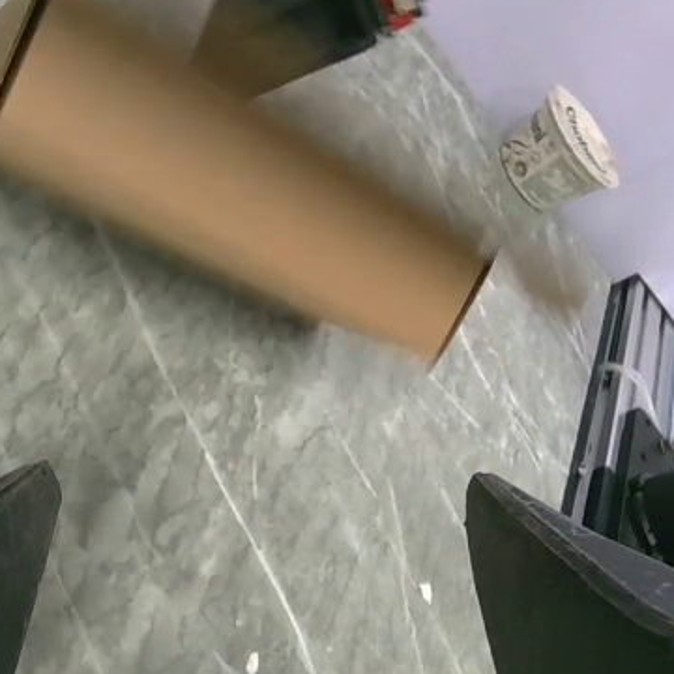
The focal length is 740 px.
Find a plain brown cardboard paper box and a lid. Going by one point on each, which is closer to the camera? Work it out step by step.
Plain brown cardboard paper box: at (77, 105), depth ≈ 22.4 cm
Lid: at (581, 131), depth ≈ 57.4 cm
Comparison: 22.4 < 57.4
Closer to the camera: plain brown cardboard paper box
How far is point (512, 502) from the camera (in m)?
0.122
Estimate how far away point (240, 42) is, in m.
0.274
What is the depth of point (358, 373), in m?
0.367
